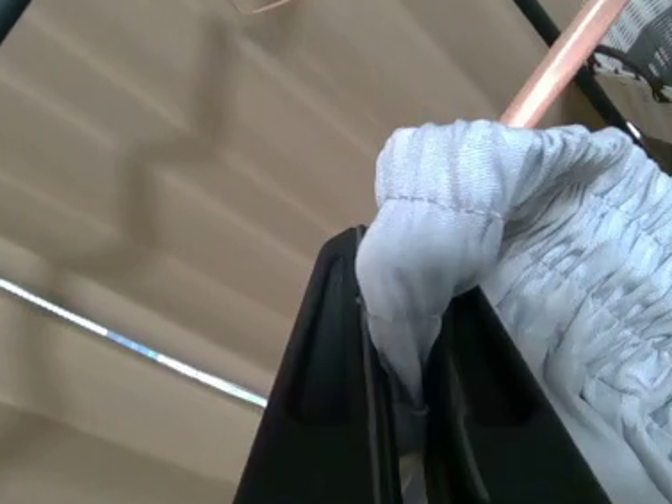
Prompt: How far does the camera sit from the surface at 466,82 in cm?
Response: Approx. 90.0 cm

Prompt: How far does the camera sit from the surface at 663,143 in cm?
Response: Approx. 83.5 cm

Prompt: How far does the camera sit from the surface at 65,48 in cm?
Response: Approx. 59.2 cm

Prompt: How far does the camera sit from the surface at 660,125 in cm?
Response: Approx. 80.3 cm

